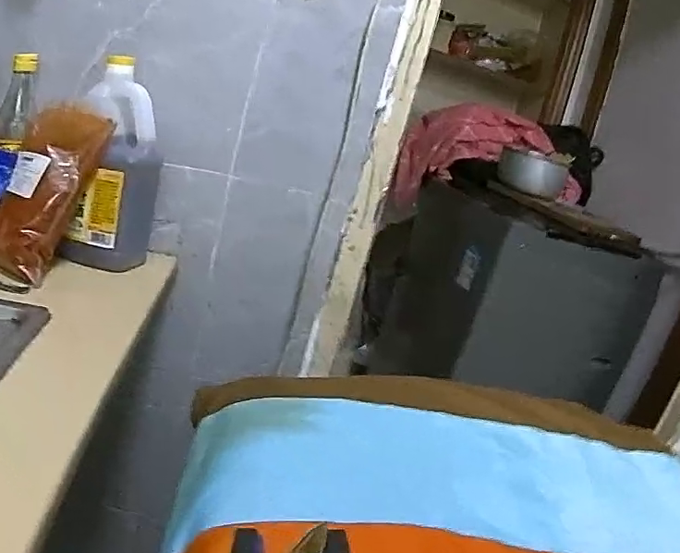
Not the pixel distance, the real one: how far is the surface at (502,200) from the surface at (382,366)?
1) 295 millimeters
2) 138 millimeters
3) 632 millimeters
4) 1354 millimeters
3) 632 millimeters
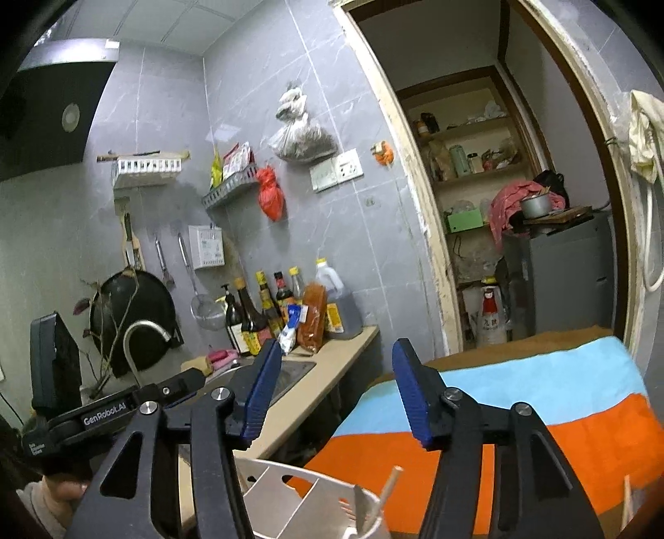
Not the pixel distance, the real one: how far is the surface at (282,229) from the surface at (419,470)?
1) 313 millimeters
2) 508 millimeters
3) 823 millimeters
3) 823 millimeters
